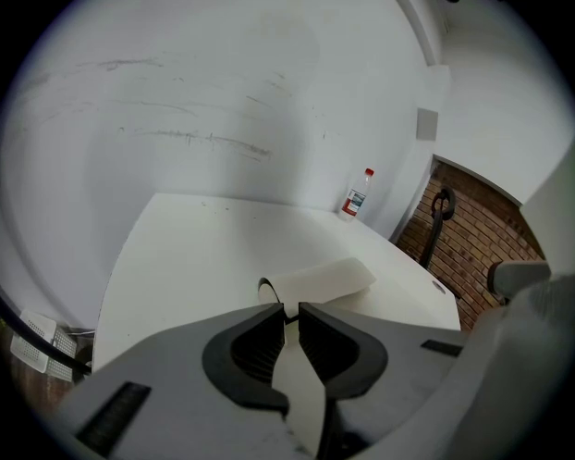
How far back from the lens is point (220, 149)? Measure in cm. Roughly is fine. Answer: About 29 cm.
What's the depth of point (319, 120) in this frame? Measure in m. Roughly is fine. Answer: 0.36 m from the camera.
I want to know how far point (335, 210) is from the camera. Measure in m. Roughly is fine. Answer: Close to 0.63 m.
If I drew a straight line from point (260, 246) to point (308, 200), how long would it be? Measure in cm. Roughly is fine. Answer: approx 34 cm
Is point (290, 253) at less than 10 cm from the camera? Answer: no
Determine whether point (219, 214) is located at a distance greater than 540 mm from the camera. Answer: no
